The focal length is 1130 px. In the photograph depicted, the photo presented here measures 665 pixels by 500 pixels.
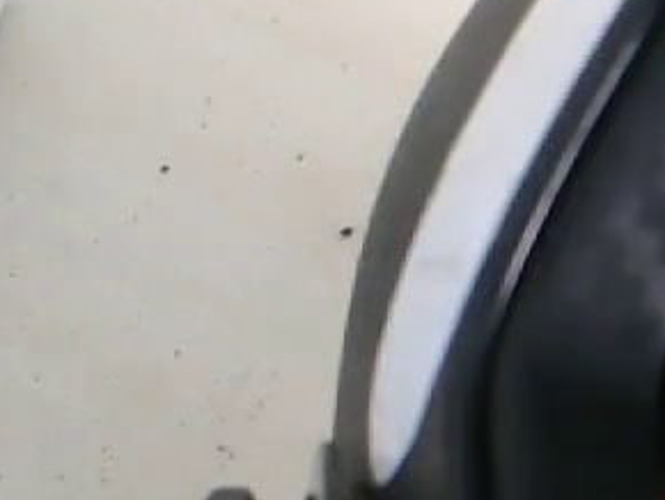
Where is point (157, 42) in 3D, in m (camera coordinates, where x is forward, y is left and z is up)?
(0.286, 0.044, 0.052)

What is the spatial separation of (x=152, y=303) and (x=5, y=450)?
0.048 metres

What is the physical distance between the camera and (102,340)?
27.8 cm

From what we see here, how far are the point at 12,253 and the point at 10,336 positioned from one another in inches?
0.79

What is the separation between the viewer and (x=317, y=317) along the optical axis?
0.280 metres

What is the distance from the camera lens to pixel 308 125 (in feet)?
0.938

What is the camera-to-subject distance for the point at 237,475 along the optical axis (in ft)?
0.904

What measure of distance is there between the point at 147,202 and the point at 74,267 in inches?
0.93

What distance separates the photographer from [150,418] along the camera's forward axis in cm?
27.6

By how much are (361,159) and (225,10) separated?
0.166 feet

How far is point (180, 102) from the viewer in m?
0.285

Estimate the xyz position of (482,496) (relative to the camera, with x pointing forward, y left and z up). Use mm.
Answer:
(80, -11, -18)

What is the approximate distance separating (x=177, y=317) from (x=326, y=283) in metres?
0.037

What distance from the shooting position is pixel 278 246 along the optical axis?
11.10 inches

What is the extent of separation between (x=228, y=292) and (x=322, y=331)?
25 millimetres

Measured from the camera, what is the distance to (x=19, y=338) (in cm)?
27.6

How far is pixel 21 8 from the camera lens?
0.935 feet

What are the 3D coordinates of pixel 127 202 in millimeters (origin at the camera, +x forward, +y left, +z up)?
(281, 50, 12)
